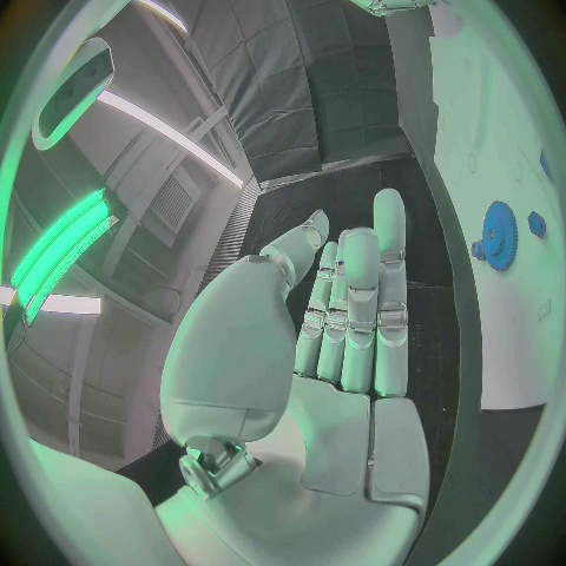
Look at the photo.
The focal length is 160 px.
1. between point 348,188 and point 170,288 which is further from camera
That would be point 170,288.
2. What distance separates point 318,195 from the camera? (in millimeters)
That's 1022mm.
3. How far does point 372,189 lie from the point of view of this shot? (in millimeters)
It's 838mm away.
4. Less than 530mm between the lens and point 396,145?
no
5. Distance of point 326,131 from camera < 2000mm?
yes
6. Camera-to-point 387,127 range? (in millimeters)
Depth: 800mm.
